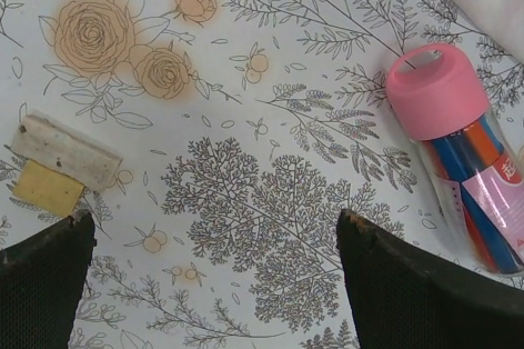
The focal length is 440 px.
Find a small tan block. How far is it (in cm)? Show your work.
Pixel: (48, 190)
Endpoints: (20, 176), (76, 202)
Apparent size = √((76 - 20)² + (202 - 176)²) = 62 px
Real size ≈ 3.2 cm
Depth = focal length · real size / apparent size = 440 · 3.2 / 62 = 22.7 cm
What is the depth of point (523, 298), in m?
0.08
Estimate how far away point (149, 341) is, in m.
0.27
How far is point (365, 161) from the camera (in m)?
0.26
